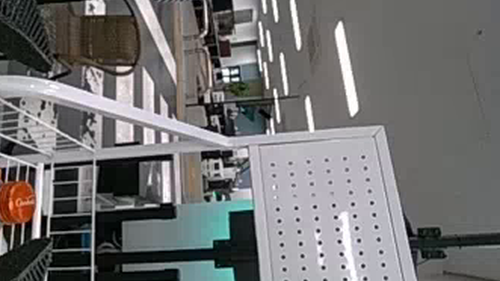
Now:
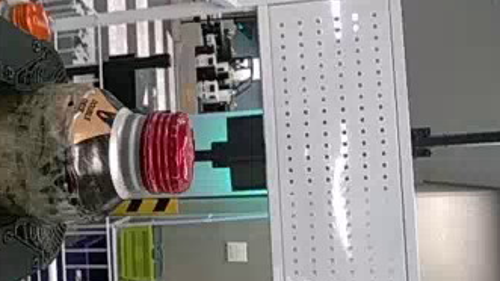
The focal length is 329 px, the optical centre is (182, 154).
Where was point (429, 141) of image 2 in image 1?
[441, 242]
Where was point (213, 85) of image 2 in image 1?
[218, 163]
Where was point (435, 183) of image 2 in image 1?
[457, 275]
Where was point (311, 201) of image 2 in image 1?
out of view
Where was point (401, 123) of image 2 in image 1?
[404, 269]
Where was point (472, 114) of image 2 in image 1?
[481, 201]
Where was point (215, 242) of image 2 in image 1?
out of view
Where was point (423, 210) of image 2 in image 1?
out of view
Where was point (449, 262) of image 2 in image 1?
out of view
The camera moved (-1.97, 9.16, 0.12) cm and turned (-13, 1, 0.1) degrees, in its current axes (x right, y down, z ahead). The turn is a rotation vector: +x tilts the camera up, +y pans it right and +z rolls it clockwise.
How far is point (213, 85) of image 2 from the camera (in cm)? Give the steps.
Same point in image 1: (218, 163)
Lens distortion: small
Corrected for the turn = (218, 163) rotated by (13, -1, -0.1) degrees = (213, 87)
Parallax in y = 87 − 85 = 2 px, too small to triangulate
Depth by eye ≈ 852.2 cm
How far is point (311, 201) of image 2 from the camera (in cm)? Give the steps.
Same point in image 1: out of view, so can't triangulate
Depth by eye ≈ 45.5 cm
